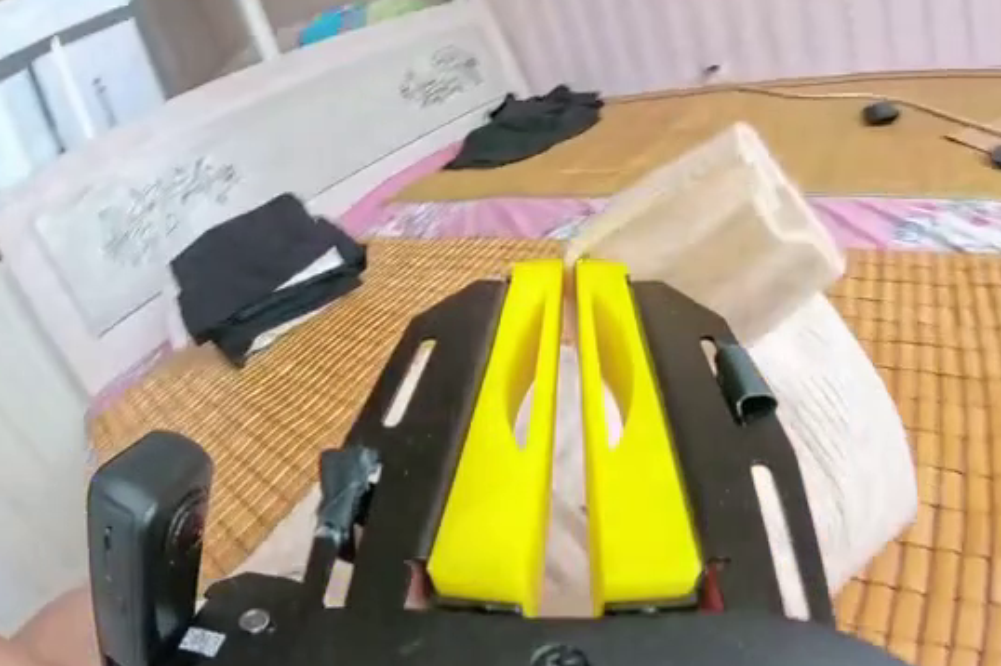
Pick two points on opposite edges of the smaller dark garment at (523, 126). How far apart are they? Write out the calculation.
True size ≈ 45.5 cm
Endpoints: (462, 142), (601, 107)
Apparent size = √((601 − 462)² + (142 − 107)²) = 143 px
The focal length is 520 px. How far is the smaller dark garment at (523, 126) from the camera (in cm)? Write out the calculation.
Depth = focal length × true size / apparent size = 520 × 45.5 / 143 = 165.5 cm
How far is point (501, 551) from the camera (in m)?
0.061
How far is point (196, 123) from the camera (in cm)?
111.8
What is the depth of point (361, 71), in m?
1.490
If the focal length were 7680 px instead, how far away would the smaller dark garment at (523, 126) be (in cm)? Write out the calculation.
Depth = focal length × true size / apparent size = 7680 × 45.5 / 143 = 2443.6 cm
